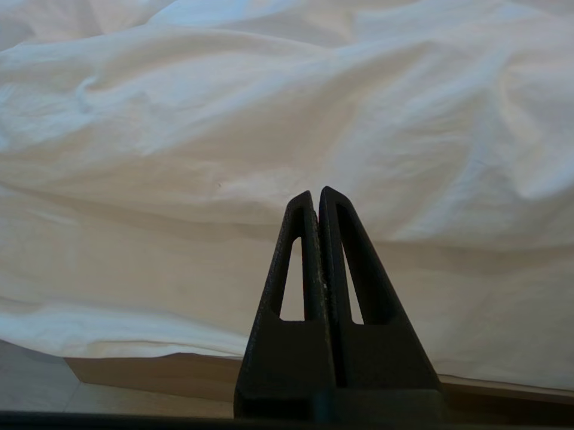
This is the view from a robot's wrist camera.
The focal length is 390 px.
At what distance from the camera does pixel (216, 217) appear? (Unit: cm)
39.8 cm

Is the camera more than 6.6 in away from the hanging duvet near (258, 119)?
Yes

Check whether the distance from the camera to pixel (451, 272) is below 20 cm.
No

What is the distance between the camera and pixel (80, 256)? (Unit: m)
0.467 m

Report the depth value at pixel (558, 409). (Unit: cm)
46.0 cm

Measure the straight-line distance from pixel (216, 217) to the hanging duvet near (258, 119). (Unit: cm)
11.4 cm

